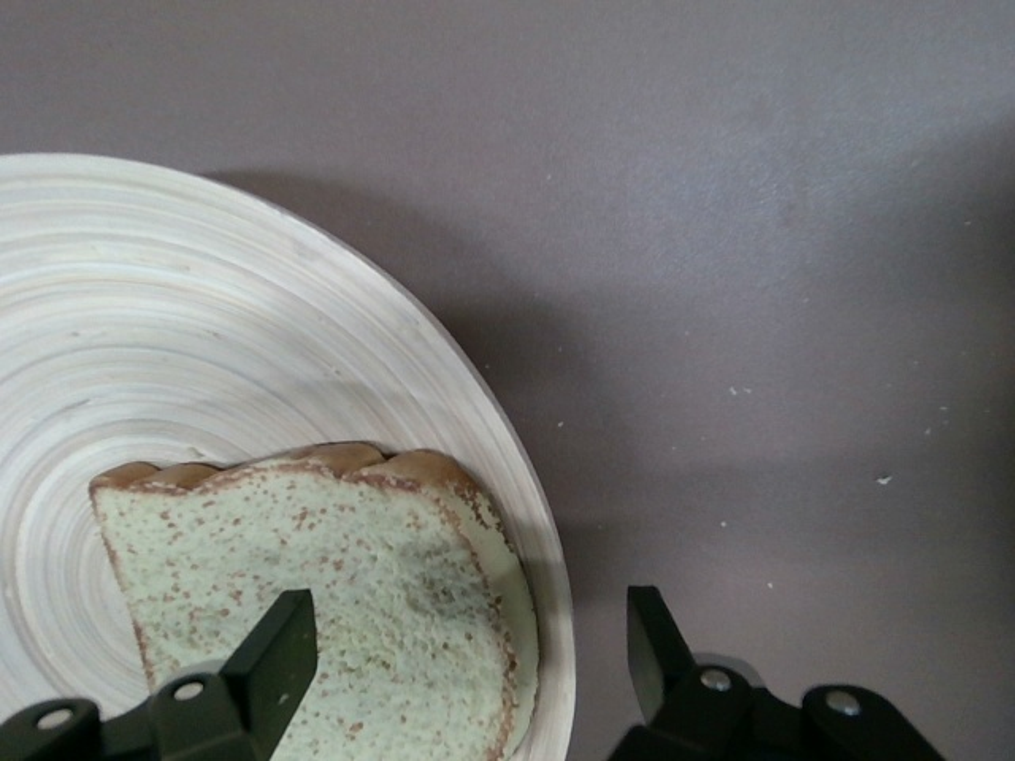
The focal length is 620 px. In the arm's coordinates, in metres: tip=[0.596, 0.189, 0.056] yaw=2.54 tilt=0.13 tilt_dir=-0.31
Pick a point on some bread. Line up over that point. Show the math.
Bread: pixel (397, 543)
Where the gripper would land: (476, 589)
Error right in the picture ≈ -0.023 m
Error up in the picture ≈ 0.012 m
Picture right, in the arm's axes = (cos(yaw), sin(yaw)) = (cos(2.54), sin(2.54)) = (-0.824, 0.566)
Picture up, in the arm's axes = (-sin(yaw), cos(yaw)) = (-0.566, -0.824)
Move = error right × picture right + error up × picture up = -0.023 × (-0.824, 0.566) + 0.012 × (-0.566, -0.824) = (0.012, -0.023) m
New position = tip + move = (0.596, 0.189) + (0.012, -0.023) = (0.608, 0.166) m
Distance to move = √(0.012² + (-0.023)²) = 0.026 m
Already lined up (within 0.02 m)? 0.026 ≥ 0.02, so no
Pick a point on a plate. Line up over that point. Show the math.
Plate: pixel (184, 324)
Where the gripper would land: (476, 589)
Error right in the picture ≈ -0.102 m
Error up in the picture ≈ 0.073 m
Picture right, in the arm's axes = (cos(yaw), sin(yaw)) = (cos(2.54), sin(2.54)) = (-0.824, 0.566)
Picture up, in the arm's axes = (-sin(yaw), cos(yaw)) = (-0.566, -0.824)
Move = error right × picture right + error up × picture up = -0.102 × (-0.824, 0.566) + 0.073 × (-0.566, -0.824) = (0.043, -0.118) m
New position = tip + move = (0.596, 0.189) + (0.043, -0.118) = (0.639, 0.071) m
Distance to move = √(0.043² + (-0.118)²) = 0.126 m
Already lined up (within 0.02 m)? 0.126 ≥ 0.02, so no
